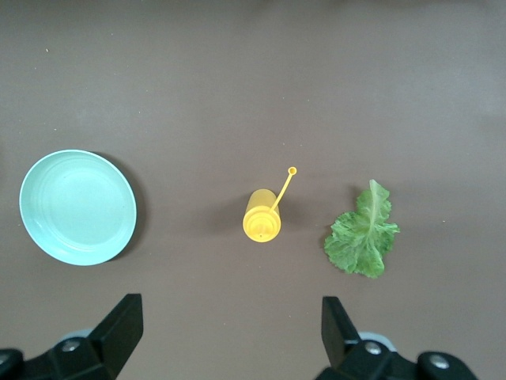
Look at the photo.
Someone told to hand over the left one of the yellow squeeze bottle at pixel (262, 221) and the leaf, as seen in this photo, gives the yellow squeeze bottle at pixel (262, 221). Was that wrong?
No.

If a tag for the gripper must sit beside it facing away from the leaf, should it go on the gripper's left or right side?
Left.

